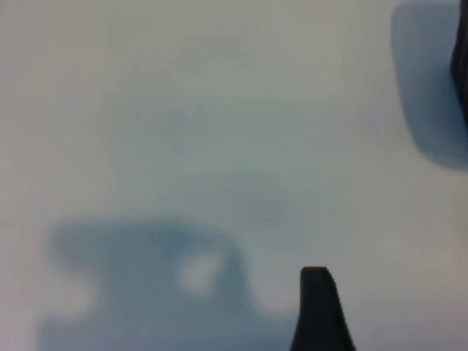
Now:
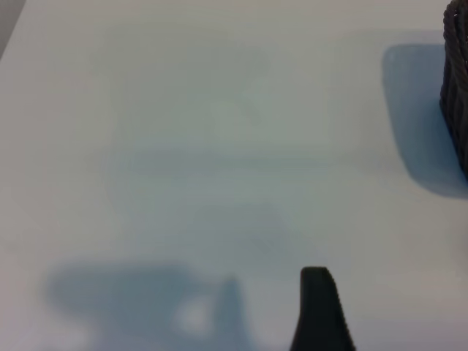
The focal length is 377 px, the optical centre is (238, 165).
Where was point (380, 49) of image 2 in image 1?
[389, 5]
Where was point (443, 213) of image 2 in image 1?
[449, 186]
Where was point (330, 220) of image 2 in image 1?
[331, 195]
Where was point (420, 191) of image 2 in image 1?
[426, 164]
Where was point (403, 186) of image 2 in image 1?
[408, 158]
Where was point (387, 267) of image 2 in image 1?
[389, 244]
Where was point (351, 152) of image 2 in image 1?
[355, 122]
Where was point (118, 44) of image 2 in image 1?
out of view
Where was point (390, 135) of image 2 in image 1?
[396, 103]
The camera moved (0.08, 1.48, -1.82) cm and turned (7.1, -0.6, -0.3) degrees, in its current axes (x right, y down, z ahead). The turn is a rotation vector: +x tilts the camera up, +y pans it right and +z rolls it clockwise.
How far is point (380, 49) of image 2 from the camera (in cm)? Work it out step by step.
Match in image 1: (389, 5)
Lens distortion: small
Corrected for the turn = (389, 5) rotated by (-7.1, 0.6, 0.3) degrees = (388, 58)
Disparity in y = 58 - 49 = 9 px, too small to triangulate
Depth by eye: about 39.3 cm
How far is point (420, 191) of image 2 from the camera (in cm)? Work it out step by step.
Match in image 1: (426, 164)
Lens distortion: small
Corrected for the turn = (426, 164) rotated by (-7.1, 0.6, 0.3) degrees = (432, 212)
Disparity in y = 212 - 191 = 21 px
Pixels from centre = 212 - 165 = 47 px
Depth = (focal length * move down - pixels from centre * move ahead) / disparity = (377 * 1.48 - 47 * (-1.82)) / 21 = (557.96 - (-85.54)) / 21 = 643.5 / 21 = 30.6 cm
